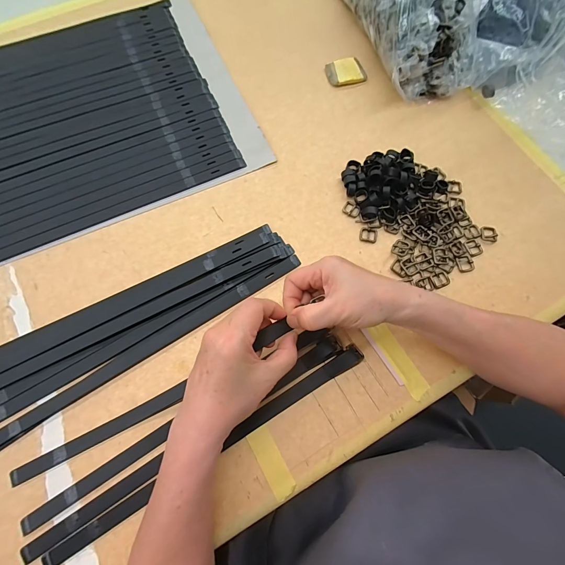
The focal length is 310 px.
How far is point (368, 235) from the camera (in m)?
0.39
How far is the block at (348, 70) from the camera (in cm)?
47.6
